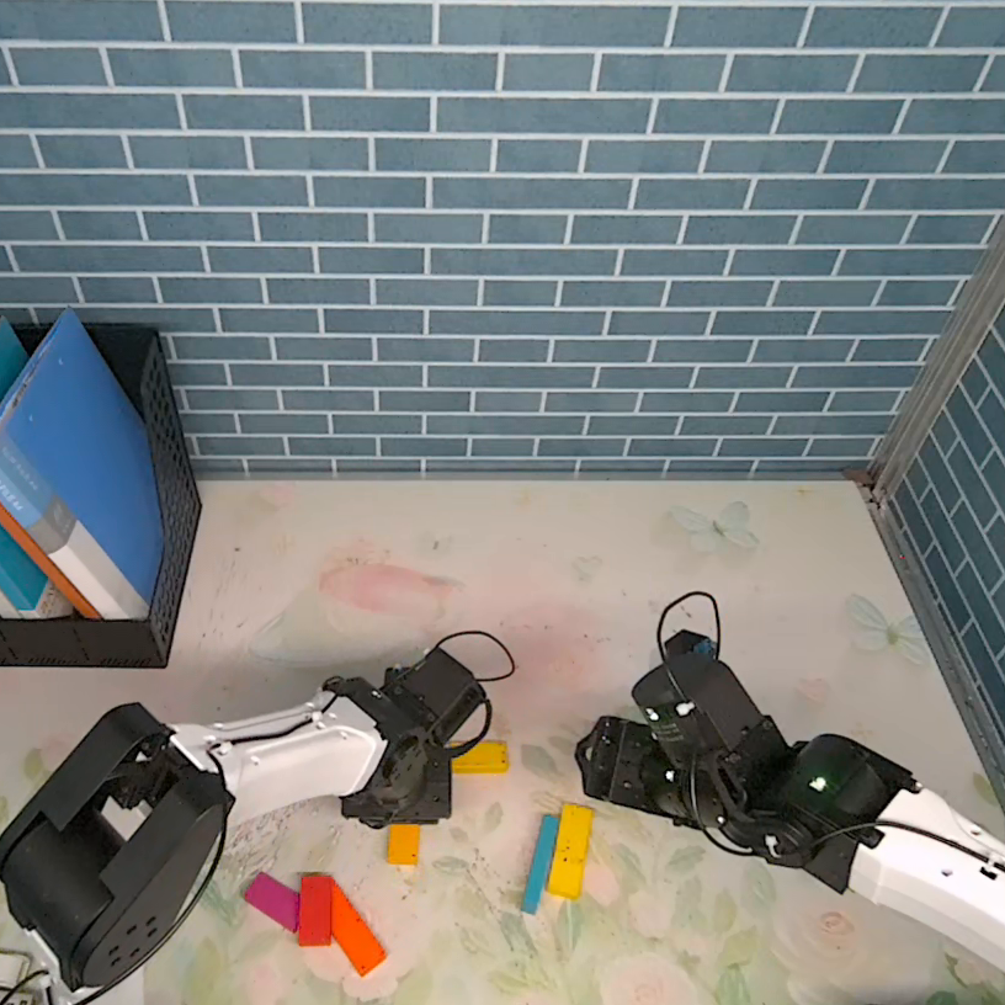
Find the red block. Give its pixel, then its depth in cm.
(317, 915), 84.3 cm
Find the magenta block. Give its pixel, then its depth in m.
(264, 894), 0.872 m
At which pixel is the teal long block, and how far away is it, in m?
(544, 847), 0.878 m
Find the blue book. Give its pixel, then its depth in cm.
(74, 452), 102.3 cm
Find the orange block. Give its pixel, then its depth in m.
(354, 936), 0.851 m
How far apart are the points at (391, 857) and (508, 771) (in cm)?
15.6
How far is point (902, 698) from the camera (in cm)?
103.5
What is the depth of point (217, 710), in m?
1.011
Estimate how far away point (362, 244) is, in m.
1.008
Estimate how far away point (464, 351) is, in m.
1.117
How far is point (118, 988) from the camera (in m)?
0.562
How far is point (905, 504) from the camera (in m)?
1.256
